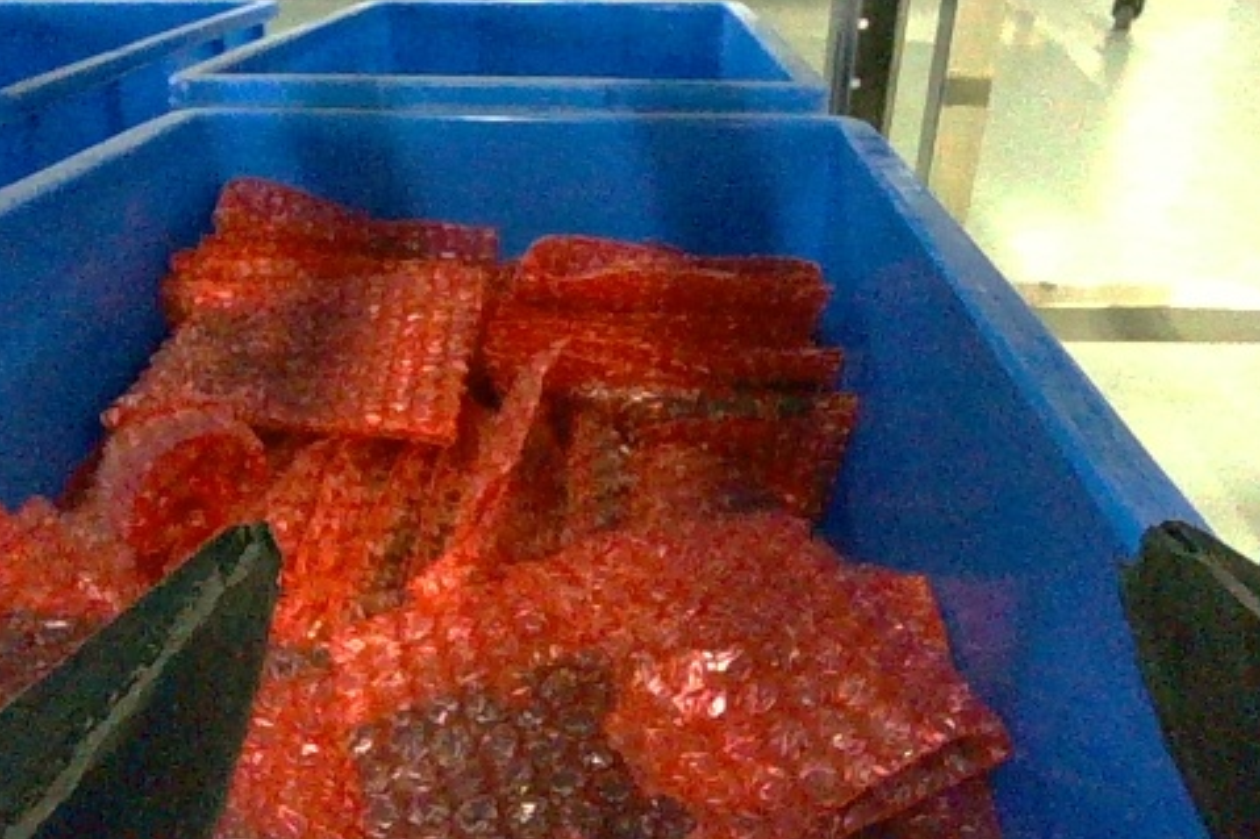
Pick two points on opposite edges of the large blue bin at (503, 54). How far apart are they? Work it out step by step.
True size ≈ 34.6 cm
Endpoints: (238, 52), (798, 58)
Size in pixels = √((798 - 238)² + (58 - 52)²) = 560 px
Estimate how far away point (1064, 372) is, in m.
0.257
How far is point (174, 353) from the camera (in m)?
0.432
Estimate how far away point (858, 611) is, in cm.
26.4
